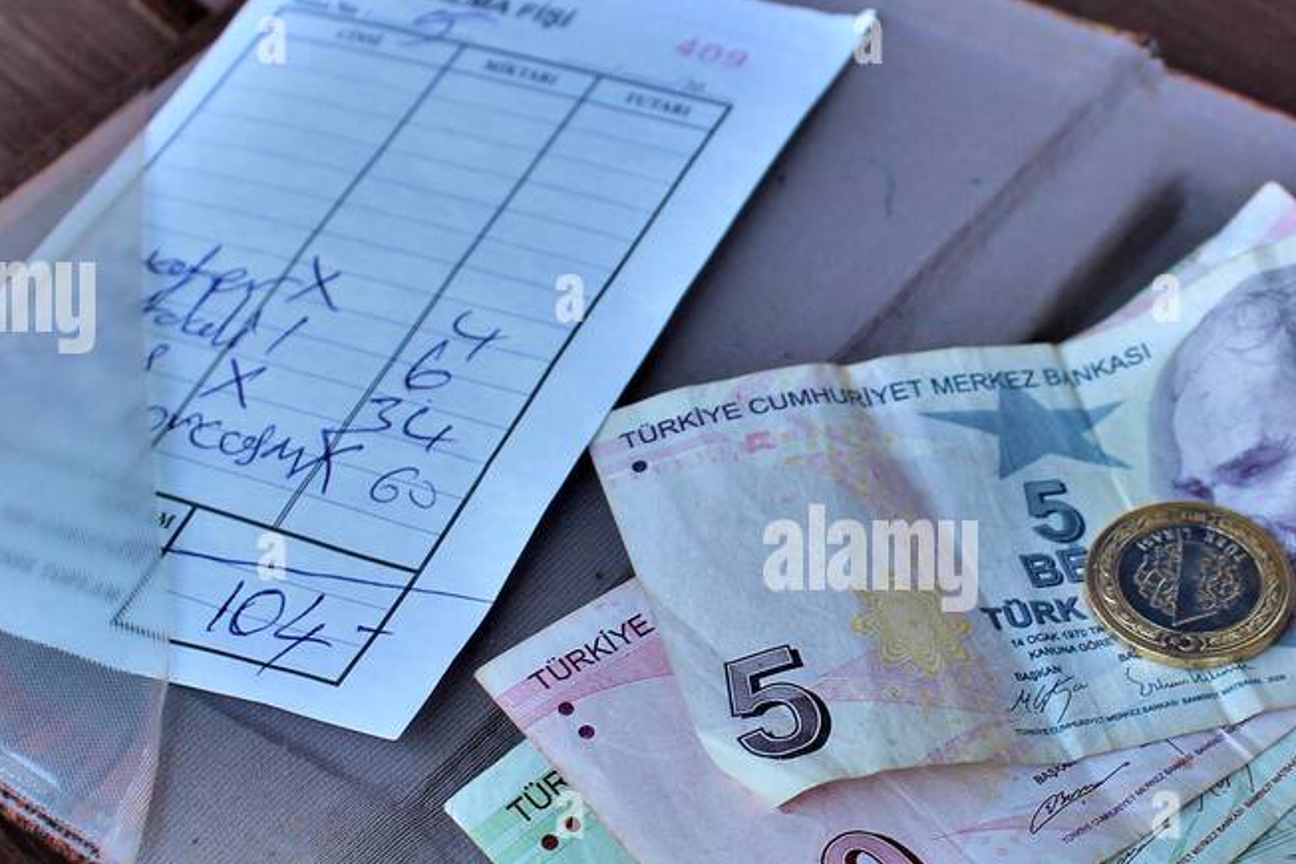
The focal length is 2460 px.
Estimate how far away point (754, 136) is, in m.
0.342
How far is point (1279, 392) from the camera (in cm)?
31.1
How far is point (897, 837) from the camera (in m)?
0.276
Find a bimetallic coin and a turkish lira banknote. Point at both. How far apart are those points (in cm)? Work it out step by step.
Bimetallic coin: at (1189, 584), depth ~ 29.7 cm
Turkish lira banknote: at (1034, 449), depth ~ 31.0 cm
Difference in the image plane ~ 2.5 cm
Depth difference = 31.0 - 29.7 = 1.3 cm
Distance = sqrt(difference in the image plane**2 + depth difference**2) = sqrt(2.5**2 + 1.3**2) = 2.8 cm
